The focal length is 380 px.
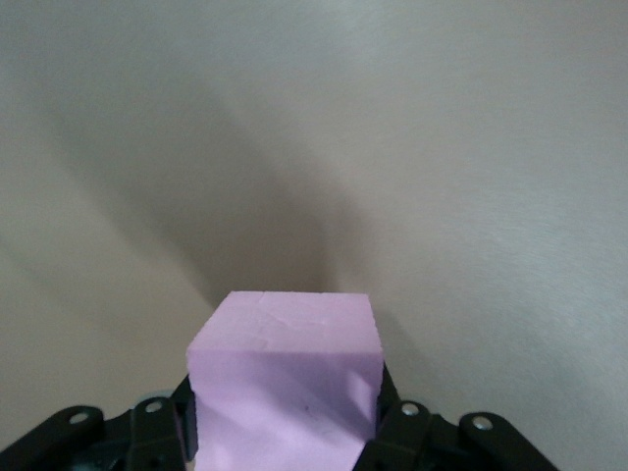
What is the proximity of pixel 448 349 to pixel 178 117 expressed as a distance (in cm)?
20.2

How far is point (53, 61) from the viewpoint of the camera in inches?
8.51

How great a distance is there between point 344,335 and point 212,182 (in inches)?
5.13

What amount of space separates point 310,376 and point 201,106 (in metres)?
0.159

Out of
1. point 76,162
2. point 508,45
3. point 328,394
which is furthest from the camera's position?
point 76,162

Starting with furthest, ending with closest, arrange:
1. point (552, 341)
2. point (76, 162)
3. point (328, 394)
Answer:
point (76, 162)
point (552, 341)
point (328, 394)

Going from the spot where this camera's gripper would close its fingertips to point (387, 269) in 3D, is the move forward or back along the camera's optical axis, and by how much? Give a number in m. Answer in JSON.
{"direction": "forward", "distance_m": 0.048}

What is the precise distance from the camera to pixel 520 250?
0.647 feet

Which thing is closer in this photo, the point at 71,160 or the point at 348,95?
the point at 348,95

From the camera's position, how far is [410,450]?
89 millimetres

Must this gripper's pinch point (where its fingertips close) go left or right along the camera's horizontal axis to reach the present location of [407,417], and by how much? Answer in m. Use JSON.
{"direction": "right", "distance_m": 0.037}

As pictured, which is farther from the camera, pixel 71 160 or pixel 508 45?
pixel 71 160

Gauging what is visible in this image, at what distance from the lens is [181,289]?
0.239 meters

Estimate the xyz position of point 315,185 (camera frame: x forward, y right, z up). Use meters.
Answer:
(0.208, -0.001, 0.029)

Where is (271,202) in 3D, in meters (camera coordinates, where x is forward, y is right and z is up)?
(0.214, -0.026, 0.021)

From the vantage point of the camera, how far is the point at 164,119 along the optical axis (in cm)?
21.3

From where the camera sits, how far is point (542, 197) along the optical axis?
189 mm

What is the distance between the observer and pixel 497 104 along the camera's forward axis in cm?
18.3

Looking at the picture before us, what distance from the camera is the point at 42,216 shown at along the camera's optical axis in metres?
0.243

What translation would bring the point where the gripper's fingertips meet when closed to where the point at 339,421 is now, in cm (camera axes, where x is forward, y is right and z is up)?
(-4.5, 1.7, 0.5)

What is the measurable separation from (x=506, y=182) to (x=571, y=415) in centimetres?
14.0

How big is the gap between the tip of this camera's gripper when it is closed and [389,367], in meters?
0.084

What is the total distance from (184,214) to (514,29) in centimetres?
19.5

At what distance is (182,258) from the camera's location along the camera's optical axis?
23.3cm

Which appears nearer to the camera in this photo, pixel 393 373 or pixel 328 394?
pixel 328 394

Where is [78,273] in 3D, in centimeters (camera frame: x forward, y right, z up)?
(24.9, -15.7, -2.2)

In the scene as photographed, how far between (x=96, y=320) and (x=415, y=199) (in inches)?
8.77
